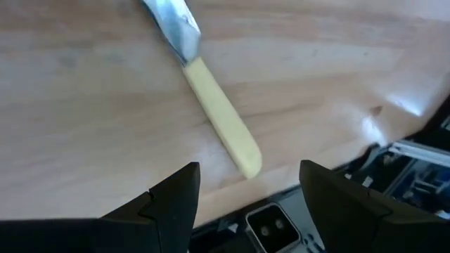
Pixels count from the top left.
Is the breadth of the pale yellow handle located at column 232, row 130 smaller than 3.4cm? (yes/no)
Yes.
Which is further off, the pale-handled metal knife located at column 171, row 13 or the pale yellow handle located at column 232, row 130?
The pale yellow handle.
